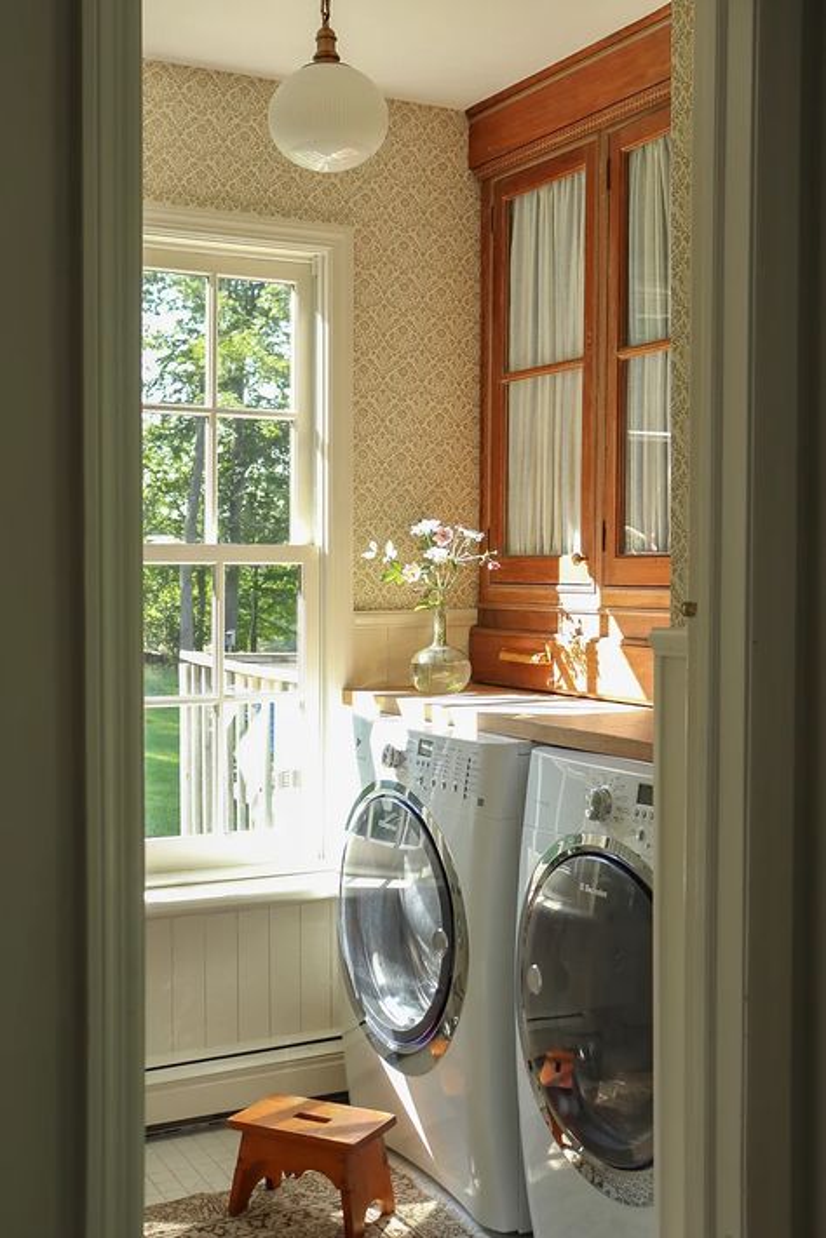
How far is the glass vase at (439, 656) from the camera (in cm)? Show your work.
Edge pixels: (441, 607), (441, 695)
Physical size ~ 23.1 cm
Size in pixels = 695 - 607 = 88 px
Focal length ~ 1470 px
Distance from the camera = focal length * physical size / size in pixels = 1470 * 23.1 / 88 = 385.9 cm
